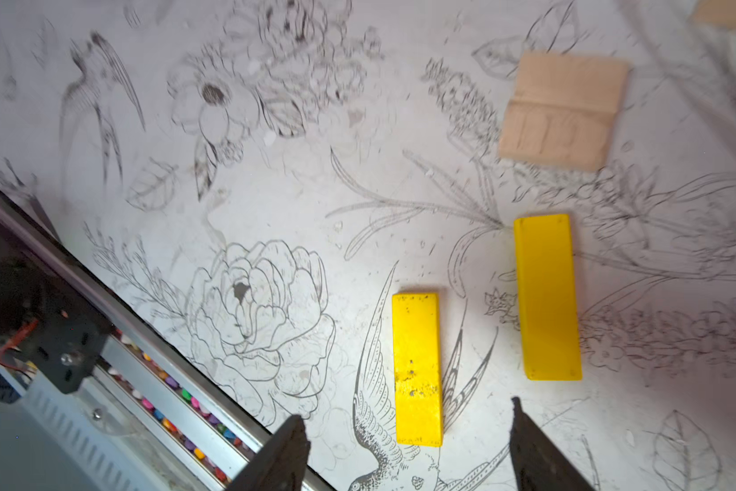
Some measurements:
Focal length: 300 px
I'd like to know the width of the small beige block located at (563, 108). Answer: 5.9 cm
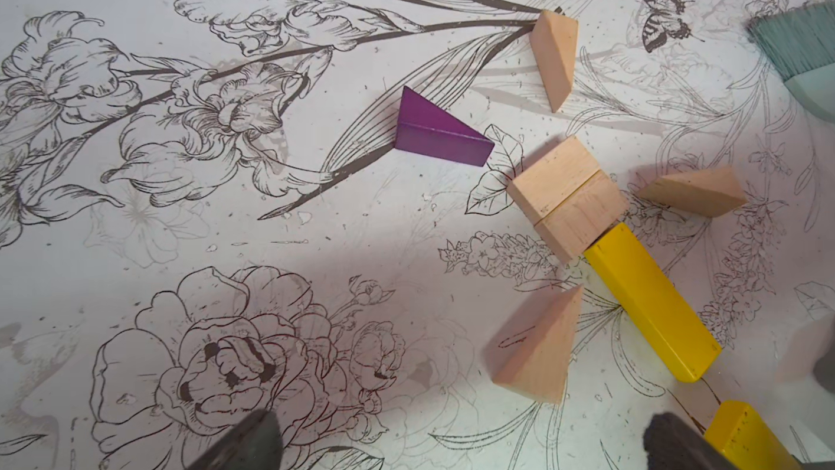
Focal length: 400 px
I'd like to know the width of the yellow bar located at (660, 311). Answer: 3.2 cm
